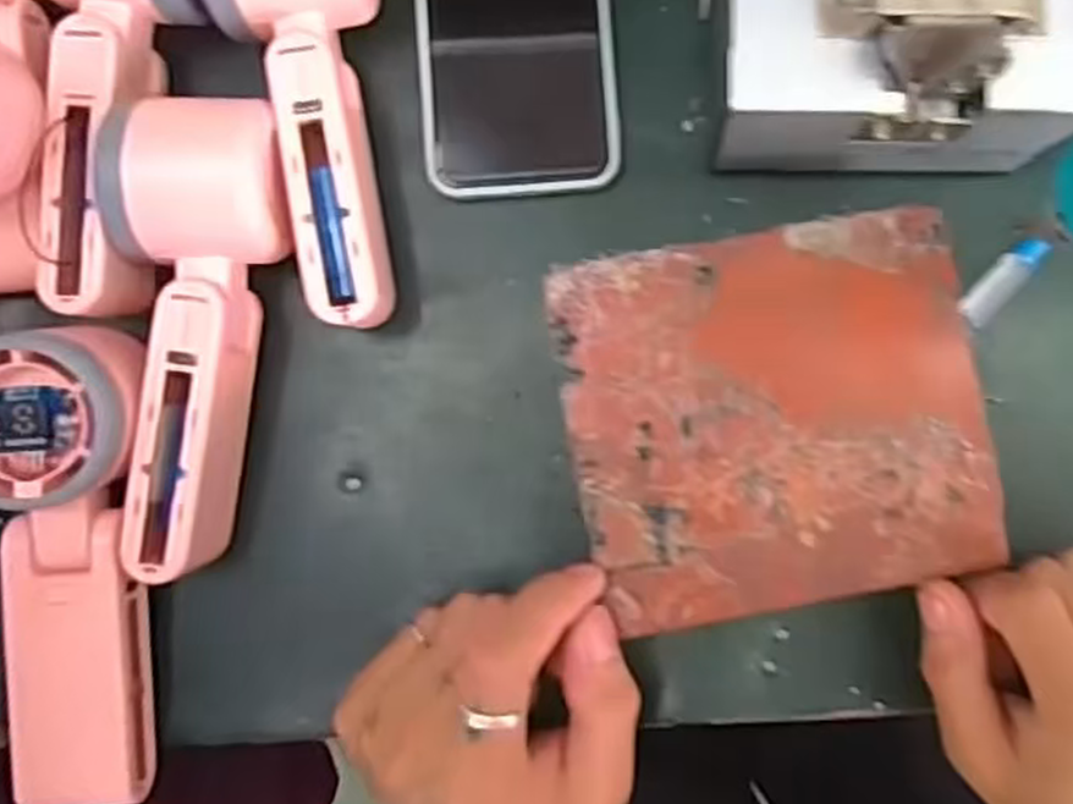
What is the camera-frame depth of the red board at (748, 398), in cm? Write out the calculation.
Edge pixels: (570, 462), (981, 383)
Physical span across the line of sight ≈ 14.6 cm
Span in the image = sqrt((981 - 570)^2 + (462 - 383)^2) = 419 px
Focal length ≈ 970 px
Depth = focal length * physical span / span in the image = 970 * 14.6 / 419 = 33.8 cm
